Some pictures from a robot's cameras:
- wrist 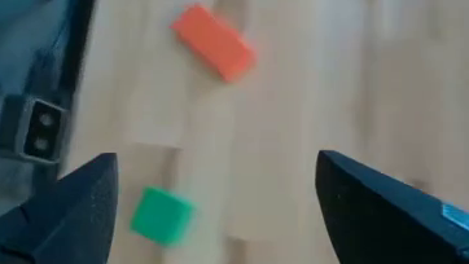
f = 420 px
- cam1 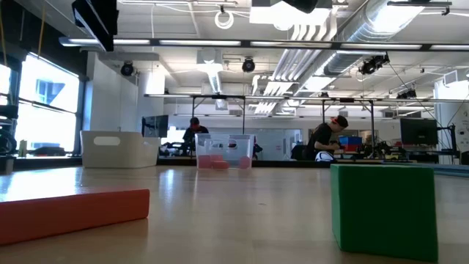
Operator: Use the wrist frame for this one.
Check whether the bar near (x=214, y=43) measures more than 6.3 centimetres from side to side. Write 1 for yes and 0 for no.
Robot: 0
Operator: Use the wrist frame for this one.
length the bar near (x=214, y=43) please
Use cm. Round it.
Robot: 7 centimetres.
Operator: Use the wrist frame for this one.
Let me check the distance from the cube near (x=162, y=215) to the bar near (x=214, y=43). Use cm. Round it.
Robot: Around 13 centimetres, point to point.
